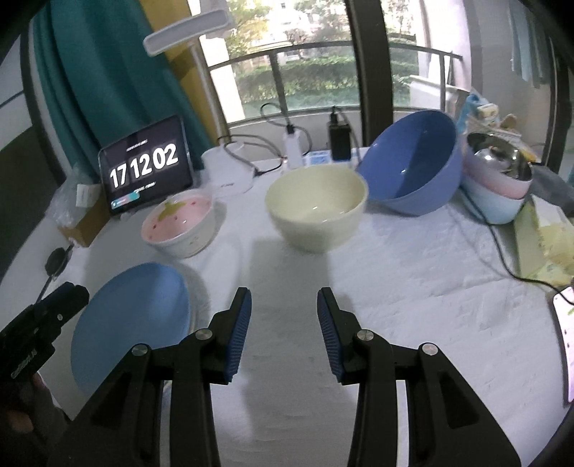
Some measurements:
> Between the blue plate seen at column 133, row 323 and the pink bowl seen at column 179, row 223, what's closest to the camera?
blue plate
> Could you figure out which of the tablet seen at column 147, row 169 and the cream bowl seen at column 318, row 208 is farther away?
tablet
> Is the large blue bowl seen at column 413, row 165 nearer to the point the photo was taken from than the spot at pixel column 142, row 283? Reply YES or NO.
NO
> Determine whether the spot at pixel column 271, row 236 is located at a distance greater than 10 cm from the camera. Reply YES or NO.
YES
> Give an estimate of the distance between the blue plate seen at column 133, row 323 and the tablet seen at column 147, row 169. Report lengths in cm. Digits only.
34.0
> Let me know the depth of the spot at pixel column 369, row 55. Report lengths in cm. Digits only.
33.5
